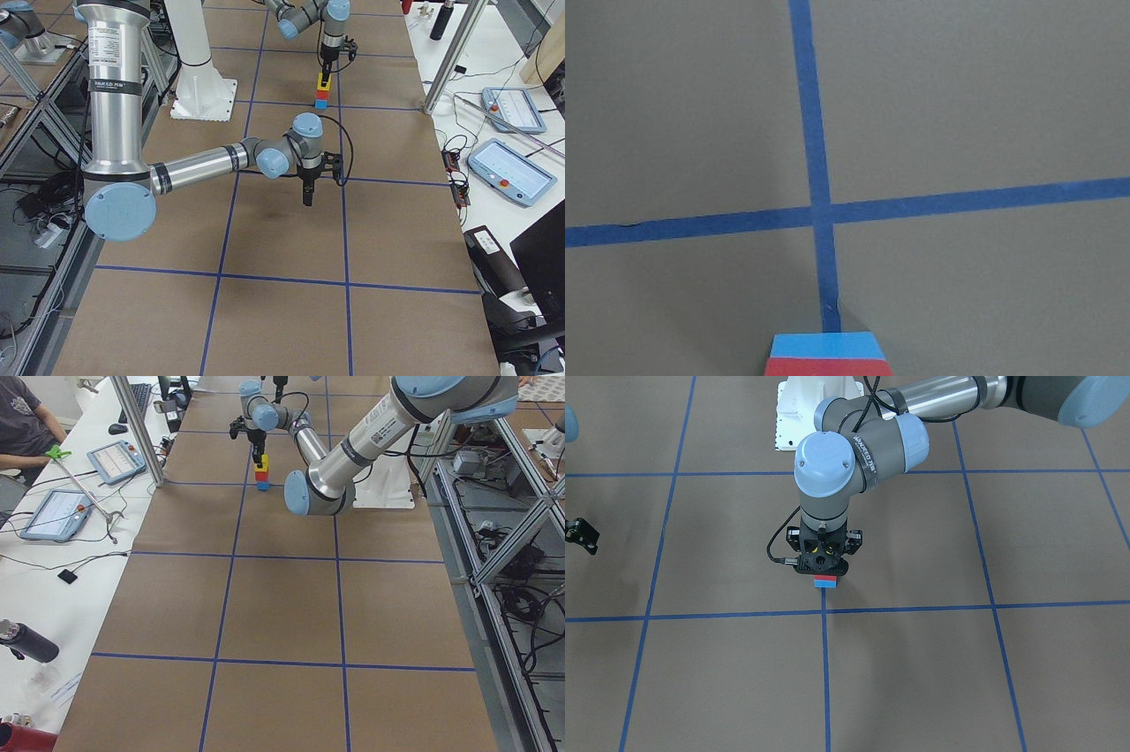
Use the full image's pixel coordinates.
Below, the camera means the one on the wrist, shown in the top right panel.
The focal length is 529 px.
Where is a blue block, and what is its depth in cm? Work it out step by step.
Position in the image: (829, 348)
Edges: (772, 345), (878, 345)
Apparent span = 878 - 772 = 106 px
True span: about 5.0 cm
Depth = focal length * true span / apparent span = 529 * 5.0 / 106 = 25.0 cm
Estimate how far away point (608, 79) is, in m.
0.260
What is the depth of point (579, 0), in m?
0.257
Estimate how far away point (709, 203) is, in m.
0.265
